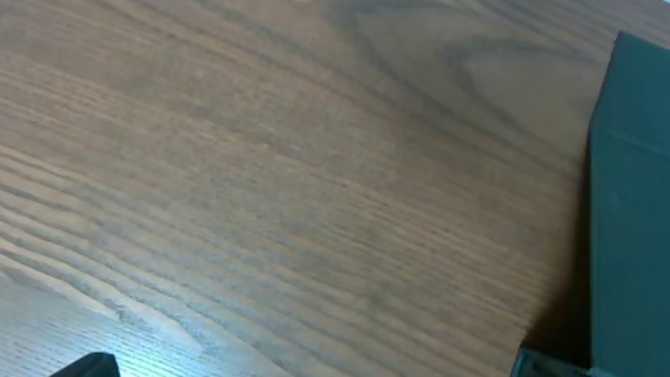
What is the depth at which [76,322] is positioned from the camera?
31.8cm

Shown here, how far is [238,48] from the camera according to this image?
354 millimetres

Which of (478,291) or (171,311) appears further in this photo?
(478,291)

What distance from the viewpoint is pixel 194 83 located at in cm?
34.8

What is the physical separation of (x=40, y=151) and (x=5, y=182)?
3.1 centimetres

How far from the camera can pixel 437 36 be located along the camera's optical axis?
369 mm

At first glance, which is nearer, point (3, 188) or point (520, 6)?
point (3, 188)

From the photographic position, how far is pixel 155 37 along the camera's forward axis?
1.148ft

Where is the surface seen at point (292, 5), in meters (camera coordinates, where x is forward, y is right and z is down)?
(0.362, -0.031, -0.131)

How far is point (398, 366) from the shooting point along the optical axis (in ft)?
1.09

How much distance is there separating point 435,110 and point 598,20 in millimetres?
145

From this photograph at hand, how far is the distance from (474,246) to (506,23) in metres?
0.17

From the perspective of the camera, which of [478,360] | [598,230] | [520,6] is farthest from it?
[520,6]

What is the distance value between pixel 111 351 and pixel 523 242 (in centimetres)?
28.8

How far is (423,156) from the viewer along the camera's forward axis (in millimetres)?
355

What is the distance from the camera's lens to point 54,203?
1.074 feet

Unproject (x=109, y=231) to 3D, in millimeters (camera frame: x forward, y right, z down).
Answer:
(328, -151, 29)

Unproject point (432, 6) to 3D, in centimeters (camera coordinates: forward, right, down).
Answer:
(37.2, 7.1, -13.3)

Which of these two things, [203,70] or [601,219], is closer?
[601,219]

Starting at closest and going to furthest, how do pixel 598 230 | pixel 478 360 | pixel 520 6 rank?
pixel 598 230 → pixel 478 360 → pixel 520 6

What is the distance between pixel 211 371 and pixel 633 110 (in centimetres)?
35.2

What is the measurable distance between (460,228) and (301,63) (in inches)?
6.31

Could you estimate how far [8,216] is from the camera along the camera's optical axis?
0.32 meters
